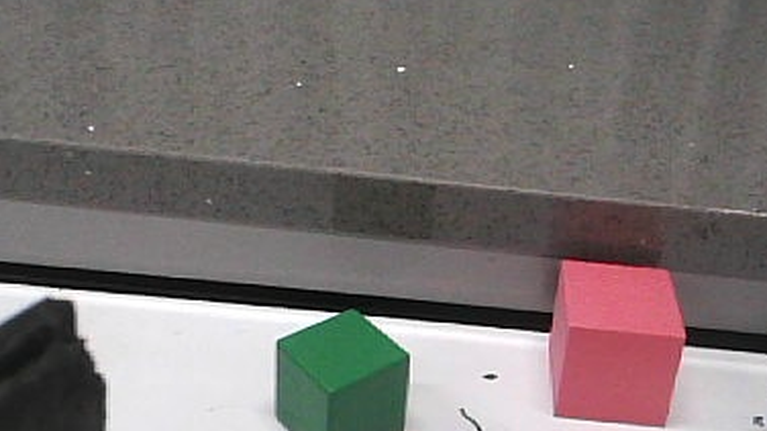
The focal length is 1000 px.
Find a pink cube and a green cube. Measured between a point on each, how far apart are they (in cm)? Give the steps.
Pink cube: at (621, 331), depth ≈ 50.0 cm
Green cube: at (343, 372), depth ≈ 47.1 cm
Offset across the image ≈ 13.6 cm
Depth offset = 50.0 − 47.1 = 2.9 cm
Straight-line distance = √(offset across the image² + depth offset²) = √(13.6² + 2.9²) = 13.9 cm
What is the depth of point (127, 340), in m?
0.553
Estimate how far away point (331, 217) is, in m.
0.564
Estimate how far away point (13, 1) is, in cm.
72.3
